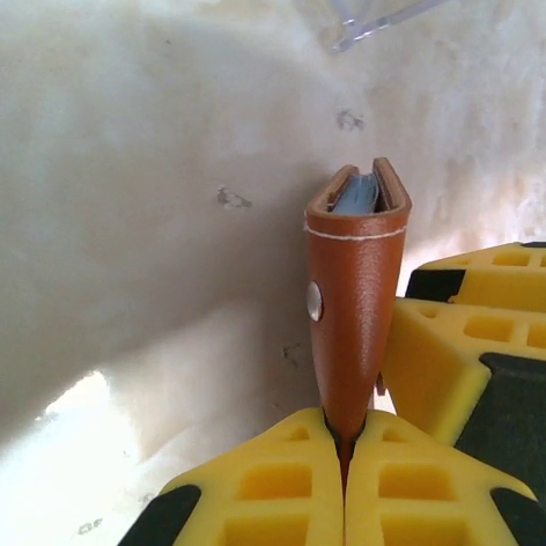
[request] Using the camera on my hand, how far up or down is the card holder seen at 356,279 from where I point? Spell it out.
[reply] Up: four centimetres.
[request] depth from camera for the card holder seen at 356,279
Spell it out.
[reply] Seven centimetres.
